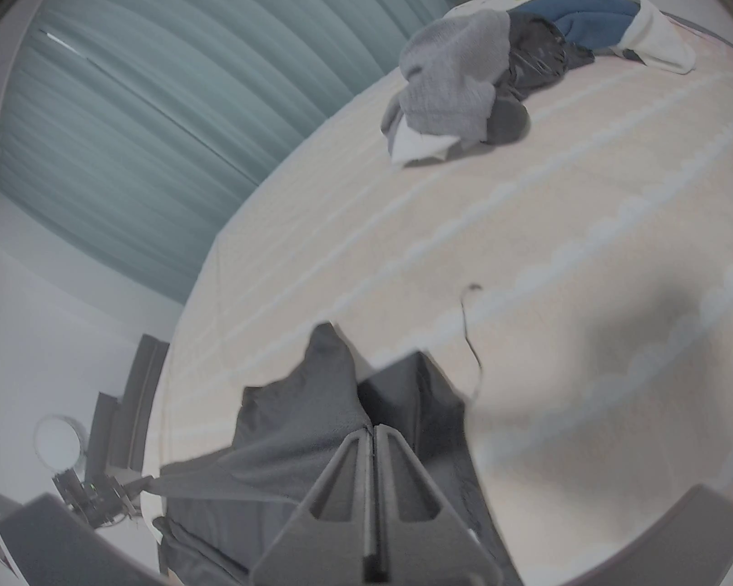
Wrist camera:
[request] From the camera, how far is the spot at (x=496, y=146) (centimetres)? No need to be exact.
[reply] Roughly 20 centimetres from the viewpoint.
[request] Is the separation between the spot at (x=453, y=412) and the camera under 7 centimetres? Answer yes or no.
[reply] no
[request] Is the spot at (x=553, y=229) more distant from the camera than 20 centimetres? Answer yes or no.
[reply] no
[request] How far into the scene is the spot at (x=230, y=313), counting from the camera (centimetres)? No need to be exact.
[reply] It's about 41 centimetres away.
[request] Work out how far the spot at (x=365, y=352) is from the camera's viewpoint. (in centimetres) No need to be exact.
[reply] The depth is 17 centimetres.
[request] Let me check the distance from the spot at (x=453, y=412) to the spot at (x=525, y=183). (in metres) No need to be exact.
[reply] I get 0.18 metres.
